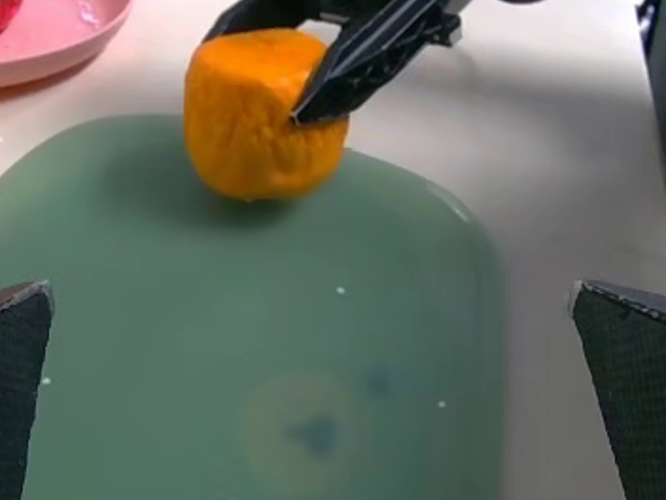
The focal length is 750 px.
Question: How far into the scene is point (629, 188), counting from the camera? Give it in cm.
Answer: 37.3 cm.

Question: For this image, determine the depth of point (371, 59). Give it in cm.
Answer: 28.2 cm.

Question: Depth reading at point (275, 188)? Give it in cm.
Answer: 29.6 cm.

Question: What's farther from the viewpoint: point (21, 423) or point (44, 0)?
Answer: Point (44, 0).

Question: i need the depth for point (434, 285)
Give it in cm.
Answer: 29.3 cm.

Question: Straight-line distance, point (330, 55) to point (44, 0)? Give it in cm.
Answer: 23.9 cm.

